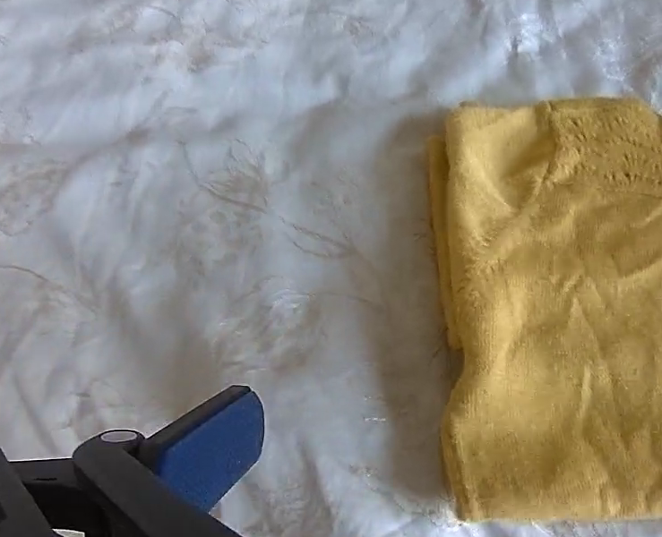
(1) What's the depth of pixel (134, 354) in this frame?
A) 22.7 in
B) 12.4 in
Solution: B)
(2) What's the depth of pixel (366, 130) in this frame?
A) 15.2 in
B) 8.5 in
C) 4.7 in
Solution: A)
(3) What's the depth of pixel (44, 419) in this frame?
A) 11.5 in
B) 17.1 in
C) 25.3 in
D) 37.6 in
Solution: A)
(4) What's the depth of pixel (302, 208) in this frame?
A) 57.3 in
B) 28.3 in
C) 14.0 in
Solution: C)
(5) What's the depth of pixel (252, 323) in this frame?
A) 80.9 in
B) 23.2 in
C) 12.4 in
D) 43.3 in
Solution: C)
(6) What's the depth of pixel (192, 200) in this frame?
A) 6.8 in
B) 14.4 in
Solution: B)
